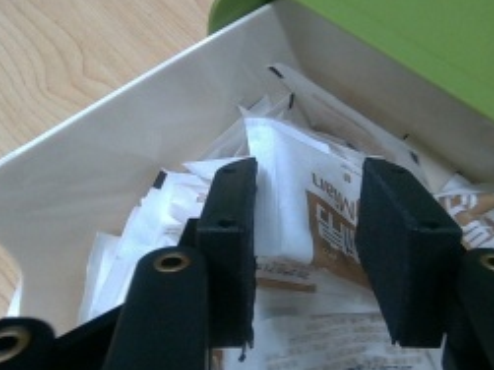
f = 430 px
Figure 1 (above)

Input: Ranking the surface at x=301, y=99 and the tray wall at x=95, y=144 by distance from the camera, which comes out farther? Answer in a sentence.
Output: The surface at x=301, y=99 is further away.
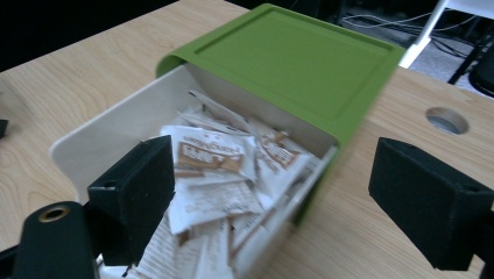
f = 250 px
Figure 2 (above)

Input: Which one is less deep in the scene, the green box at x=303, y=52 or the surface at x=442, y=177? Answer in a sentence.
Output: The surface at x=442, y=177 sits closer.
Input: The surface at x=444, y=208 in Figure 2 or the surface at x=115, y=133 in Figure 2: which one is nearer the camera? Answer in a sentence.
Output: The surface at x=444, y=208 in Figure 2 is the nearer one.
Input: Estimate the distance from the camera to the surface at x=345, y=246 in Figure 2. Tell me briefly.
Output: 8.8 inches.
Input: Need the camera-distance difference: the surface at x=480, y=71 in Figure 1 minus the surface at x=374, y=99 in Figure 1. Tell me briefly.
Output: Something like -1.6 inches.
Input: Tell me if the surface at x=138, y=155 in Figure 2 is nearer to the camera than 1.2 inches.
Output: No
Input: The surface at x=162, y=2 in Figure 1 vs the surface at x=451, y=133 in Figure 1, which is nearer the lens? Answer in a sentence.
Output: The surface at x=451, y=133 in Figure 1 is closer.
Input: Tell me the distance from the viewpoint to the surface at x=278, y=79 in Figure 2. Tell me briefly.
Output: 6.8 inches or so.
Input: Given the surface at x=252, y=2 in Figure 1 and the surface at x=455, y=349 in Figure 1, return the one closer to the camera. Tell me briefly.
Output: The surface at x=455, y=349 in Figure 1, I think.
